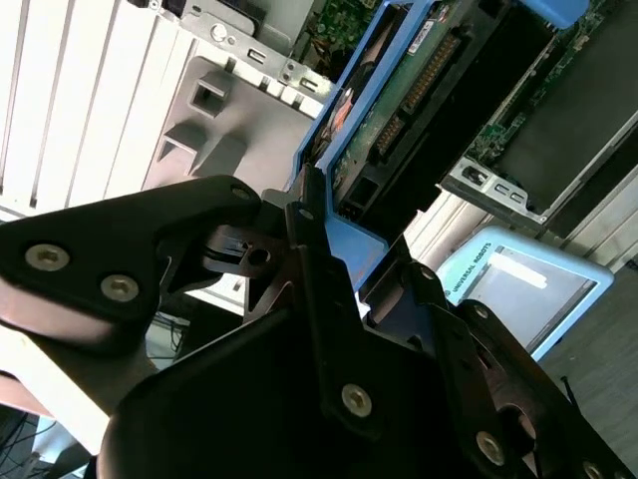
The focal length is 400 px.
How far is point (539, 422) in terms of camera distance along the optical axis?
3.68 inches

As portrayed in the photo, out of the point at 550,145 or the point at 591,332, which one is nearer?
the point at 550,145

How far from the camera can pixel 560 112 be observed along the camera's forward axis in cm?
37.8

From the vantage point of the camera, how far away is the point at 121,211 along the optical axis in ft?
0.274

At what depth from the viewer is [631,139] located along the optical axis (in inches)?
11.04

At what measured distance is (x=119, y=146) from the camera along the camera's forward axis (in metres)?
0.455

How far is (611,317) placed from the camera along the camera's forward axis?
5.468ft

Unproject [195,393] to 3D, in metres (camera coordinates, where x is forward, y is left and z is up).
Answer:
(0.061, 0.019, -0.024)

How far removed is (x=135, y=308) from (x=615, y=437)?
9.082 ft

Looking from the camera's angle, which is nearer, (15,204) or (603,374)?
(15,204)

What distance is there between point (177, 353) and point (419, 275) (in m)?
1.376

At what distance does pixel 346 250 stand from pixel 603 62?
37.0 cm

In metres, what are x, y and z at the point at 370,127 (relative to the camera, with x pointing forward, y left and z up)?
(0.138, -0.018, 0.038)

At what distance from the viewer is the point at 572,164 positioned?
317 millimetres

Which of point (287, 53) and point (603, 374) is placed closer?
point (287, 53)

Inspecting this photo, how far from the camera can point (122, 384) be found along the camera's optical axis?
0.214 feet

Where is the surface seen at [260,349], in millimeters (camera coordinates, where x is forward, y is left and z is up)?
(74, 11, -21)

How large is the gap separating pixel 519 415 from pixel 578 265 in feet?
1.633

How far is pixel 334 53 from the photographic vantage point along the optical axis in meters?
0.384

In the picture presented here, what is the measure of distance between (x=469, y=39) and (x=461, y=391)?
9.4cm

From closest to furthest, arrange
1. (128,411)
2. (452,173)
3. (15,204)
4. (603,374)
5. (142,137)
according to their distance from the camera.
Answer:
(128,411), (452,173), (142,137), (15,204), (603,374)

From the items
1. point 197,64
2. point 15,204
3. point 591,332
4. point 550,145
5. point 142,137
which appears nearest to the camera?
point 550,145

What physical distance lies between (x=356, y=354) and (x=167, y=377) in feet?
0.110
